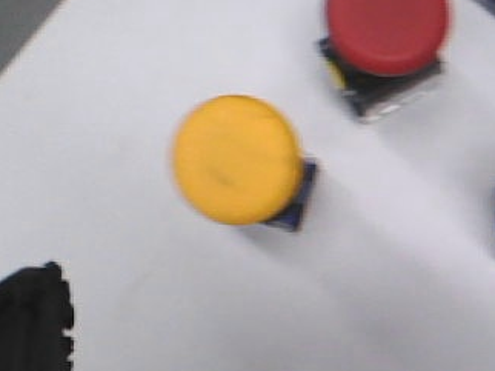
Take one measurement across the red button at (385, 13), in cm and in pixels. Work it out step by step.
Physical span ~ 3.6 cm
Opposite edges: (326, 13), (448, 13)
Span in pixels = 448 - 326 = 122 px
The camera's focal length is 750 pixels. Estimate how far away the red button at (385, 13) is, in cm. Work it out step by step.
Depth = focal length * physical span / span in pixels = 750 * 3.6 / 122 = 22.1 cm
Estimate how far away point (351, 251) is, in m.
0.283
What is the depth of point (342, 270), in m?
0.282
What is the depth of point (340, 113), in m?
0.293
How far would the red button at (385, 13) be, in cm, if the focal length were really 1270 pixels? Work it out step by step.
Depth = focal length * physical span / span in pixels = 1270 * 3.6 / 122 = 37.5 cm
